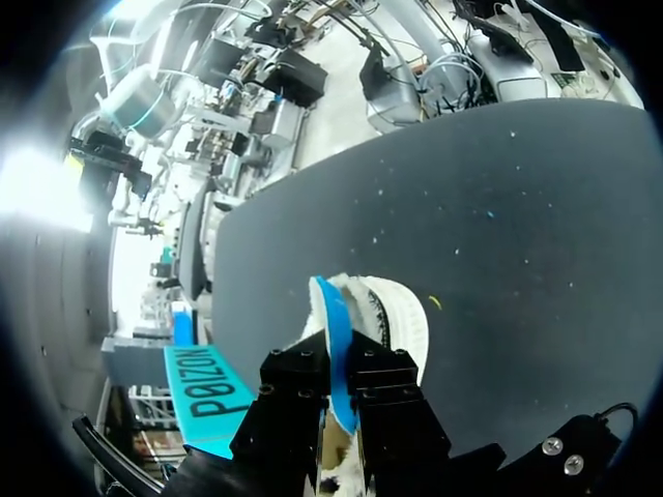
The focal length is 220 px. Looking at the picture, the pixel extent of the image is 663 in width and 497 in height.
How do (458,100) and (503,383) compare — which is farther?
(458,100)

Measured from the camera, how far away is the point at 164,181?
2.43 m

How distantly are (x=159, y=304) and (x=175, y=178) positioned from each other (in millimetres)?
2447

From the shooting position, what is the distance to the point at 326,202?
0.770ft

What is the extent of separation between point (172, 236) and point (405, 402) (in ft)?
13.46

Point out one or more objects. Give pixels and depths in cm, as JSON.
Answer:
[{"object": "thin blue strip", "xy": [328, 309], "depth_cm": 10.3}]

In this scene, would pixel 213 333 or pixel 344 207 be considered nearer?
pixel 344 207

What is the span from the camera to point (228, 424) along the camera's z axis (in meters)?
0.21

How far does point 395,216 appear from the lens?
0.17 metres

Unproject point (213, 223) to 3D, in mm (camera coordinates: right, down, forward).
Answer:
(-738, -189, 1151)

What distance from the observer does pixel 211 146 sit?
9.873 ft

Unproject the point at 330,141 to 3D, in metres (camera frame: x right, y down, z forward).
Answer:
(-0.048, -0.818, 1.431)

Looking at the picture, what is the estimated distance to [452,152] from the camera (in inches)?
5.51

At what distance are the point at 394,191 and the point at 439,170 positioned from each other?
1.72 inches

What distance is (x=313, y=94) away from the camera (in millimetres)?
1649

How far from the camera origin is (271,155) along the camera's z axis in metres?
1.94

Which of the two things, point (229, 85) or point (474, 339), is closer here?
point (474, 339)

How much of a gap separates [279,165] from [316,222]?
5.860 feet
